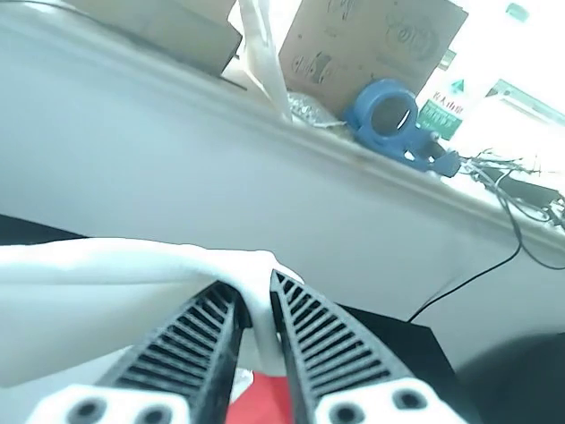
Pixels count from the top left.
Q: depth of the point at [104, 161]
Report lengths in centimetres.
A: 45.2
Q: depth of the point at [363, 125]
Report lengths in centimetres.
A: 46.6
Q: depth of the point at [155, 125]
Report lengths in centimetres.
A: 43.2
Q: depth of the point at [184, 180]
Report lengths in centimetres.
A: 47.5
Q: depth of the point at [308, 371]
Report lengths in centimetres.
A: 8.7
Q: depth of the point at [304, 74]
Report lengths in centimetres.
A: 46.8
